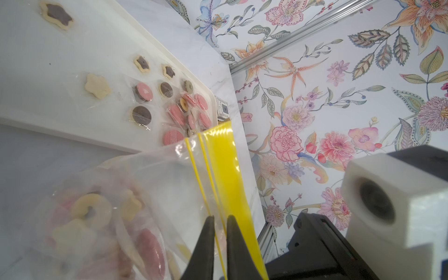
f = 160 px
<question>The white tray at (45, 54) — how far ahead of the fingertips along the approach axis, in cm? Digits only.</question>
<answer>13.3</answer>
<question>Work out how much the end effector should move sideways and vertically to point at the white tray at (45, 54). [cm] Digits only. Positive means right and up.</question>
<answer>(-19.7, 8.5)</answer>
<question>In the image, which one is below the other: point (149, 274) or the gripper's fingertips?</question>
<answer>point (149, 274)</answer>
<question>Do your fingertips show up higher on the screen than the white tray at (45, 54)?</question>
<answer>no</answer>
